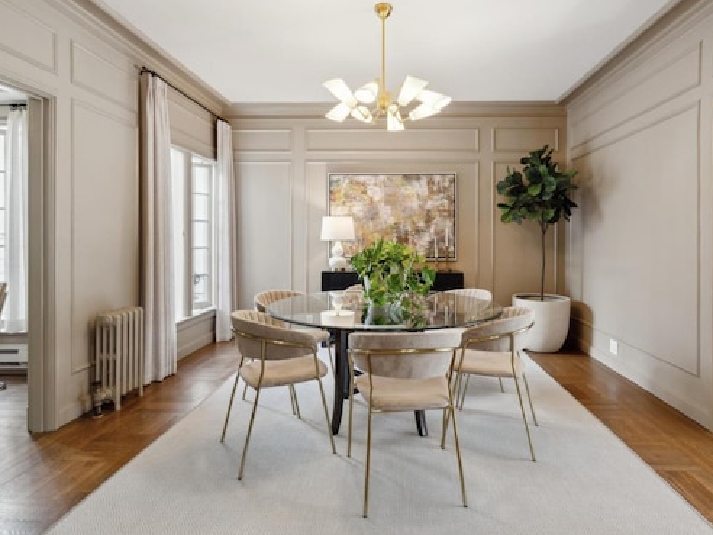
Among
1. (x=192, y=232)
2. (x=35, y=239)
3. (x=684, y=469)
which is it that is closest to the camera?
(x=684, y=469)

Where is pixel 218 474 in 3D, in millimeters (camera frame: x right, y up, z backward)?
(-745, -1119, -2468)

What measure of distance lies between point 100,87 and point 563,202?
14.9ft

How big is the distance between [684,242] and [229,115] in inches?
203

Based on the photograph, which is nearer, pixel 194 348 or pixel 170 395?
pixel 170 395

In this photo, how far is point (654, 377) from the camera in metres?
3.66

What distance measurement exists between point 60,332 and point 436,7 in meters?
3.47

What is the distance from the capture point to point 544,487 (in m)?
2.27

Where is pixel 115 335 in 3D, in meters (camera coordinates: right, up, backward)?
(-1.80, -0.51, -3.43)

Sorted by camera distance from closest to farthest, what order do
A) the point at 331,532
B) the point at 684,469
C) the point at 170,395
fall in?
the point at 331,532, the point at 684,469, the point at 170,395

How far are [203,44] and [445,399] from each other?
358 cm

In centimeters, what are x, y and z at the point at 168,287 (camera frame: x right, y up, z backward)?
(-175, -19, -427)

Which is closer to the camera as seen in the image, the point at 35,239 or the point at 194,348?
the point at 35,239

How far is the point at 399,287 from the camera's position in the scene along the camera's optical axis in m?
2.84

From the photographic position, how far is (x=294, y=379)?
264cm

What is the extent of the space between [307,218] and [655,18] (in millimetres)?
4047

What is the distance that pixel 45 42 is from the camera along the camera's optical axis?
9.86 feet

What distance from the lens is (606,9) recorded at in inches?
125

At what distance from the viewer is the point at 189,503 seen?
86.6 inches

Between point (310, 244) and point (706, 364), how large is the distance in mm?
4252

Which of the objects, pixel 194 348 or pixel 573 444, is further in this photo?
pixel 194 348

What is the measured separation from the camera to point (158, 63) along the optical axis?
4.28m

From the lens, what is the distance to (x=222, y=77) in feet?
15.6
